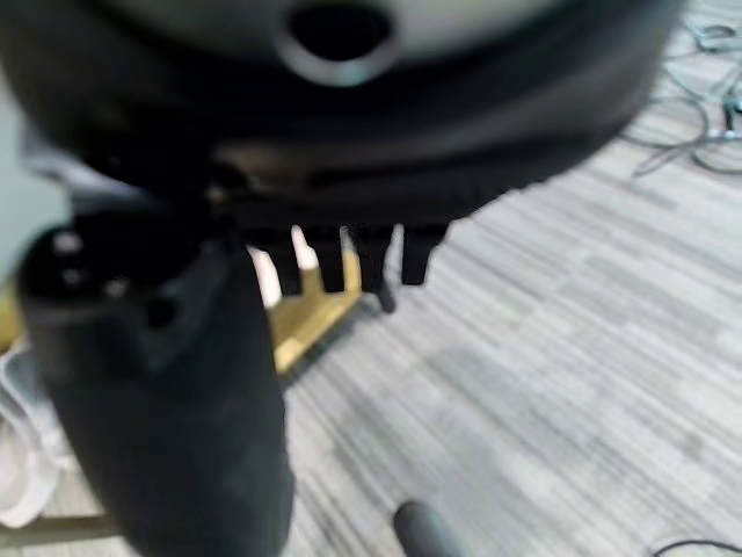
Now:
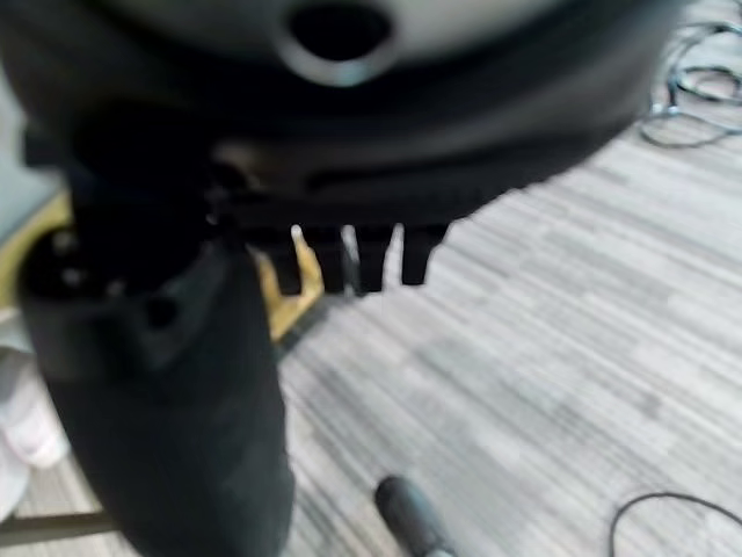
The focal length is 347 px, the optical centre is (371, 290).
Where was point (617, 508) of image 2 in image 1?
[651, 553]
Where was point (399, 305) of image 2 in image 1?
[427, 323]
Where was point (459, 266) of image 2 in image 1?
[492, 286]
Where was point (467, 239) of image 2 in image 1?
[503, 259]
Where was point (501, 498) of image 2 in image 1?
[527, 534]
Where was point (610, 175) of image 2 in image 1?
[657, 199]
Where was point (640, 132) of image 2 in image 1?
[692, 156]
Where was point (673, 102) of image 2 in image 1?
[729, 127]
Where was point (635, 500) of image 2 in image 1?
[672, 546]
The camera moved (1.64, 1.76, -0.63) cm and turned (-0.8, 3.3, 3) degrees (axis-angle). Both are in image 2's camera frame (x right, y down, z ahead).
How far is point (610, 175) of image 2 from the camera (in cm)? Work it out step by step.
Match in image 1: (657, 199)
Lens distortion: small
Without the rotation = (657, 199) rotated by (0.8, -3.3, -3) degrees = (621, 184)
Shift in x = 621 − 610 = 11 px
Pixels from centre = 621 − 371 = 250 px
Depth = (focal length × move right − pixels from centre × move ahead) ÷ shift = (347 × 1.64 − 250 × (-0.63)) ÷ 11 = (569.08 − (-157.5)) ÷ 11 = 726.58 ÷ 11 = 66.1 cm
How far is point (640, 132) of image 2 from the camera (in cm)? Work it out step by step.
Match in image 1: (692, 156)
Lens distortion: small
Without the rotation = (692, 156) rotated by (0.8, -3.3, -3) degrees = (651, 142)
Shift in x = 651 − 640 = 11 px
Pixels from centre = 651 − 371 = 280 px
Depth = (focal length × move right − pixels from centre × move ahead) ÷ shift = (347 × 1.64 − 280 × (-0.63)) ÷ 11 = (569.08 − (-176.4)) ÷ 11 = 745.48 ÷ 11 = 67.8 cm
